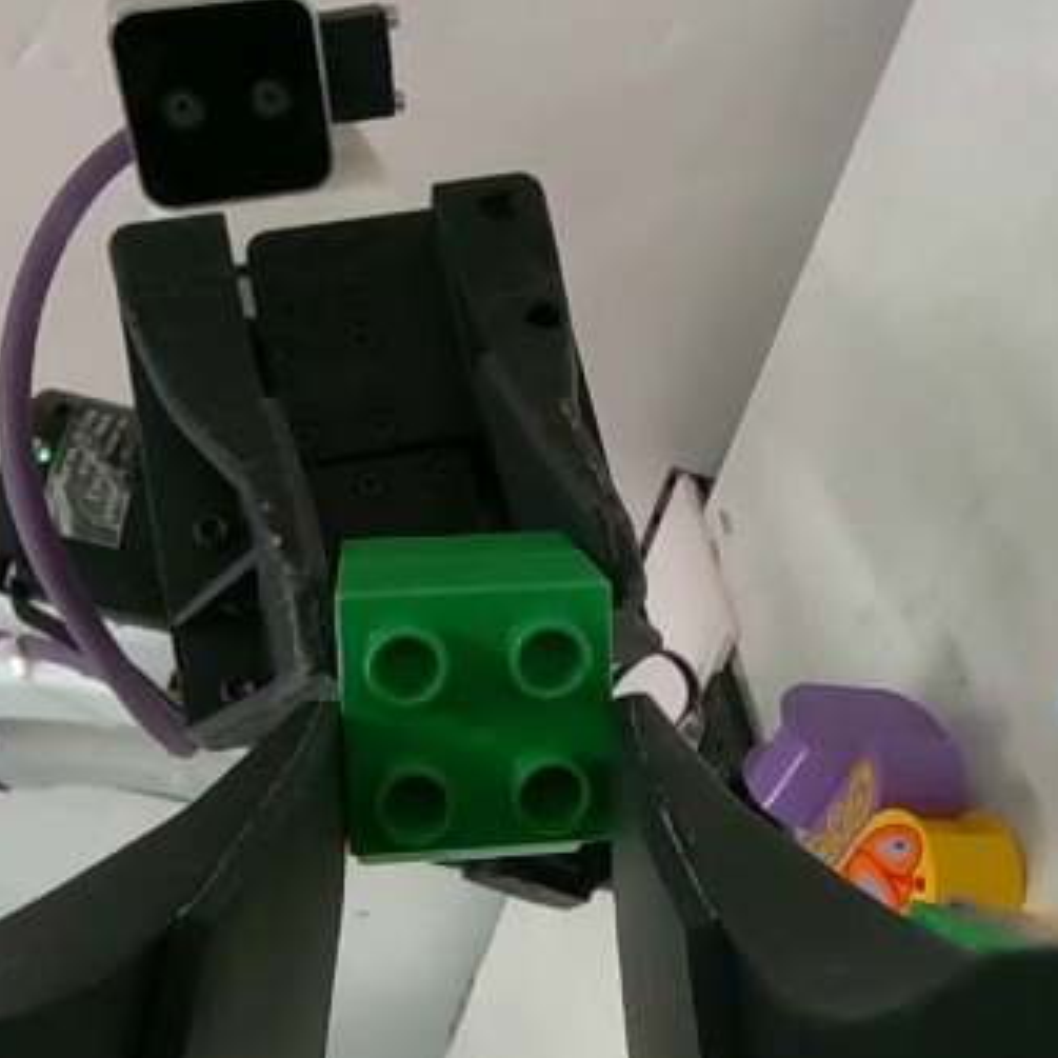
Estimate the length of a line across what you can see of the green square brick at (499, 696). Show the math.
Real size ≈ 3.0 cm
Opposite edges: (342, 696), (607, 696)
Apparent size = 607 − 342 = 265 px
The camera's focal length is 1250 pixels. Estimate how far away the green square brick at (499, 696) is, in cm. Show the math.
Depth = focal length × real size / apparent size = 1250 × 3.0 / 265 = 14.2 cm
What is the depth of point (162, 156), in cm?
26.3
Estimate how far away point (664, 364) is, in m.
0.797
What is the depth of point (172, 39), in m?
0.251
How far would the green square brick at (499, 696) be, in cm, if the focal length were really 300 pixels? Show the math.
Depth = focal length × real size / apparent size = 300 × 3.0 / 265 = 3.4 cm
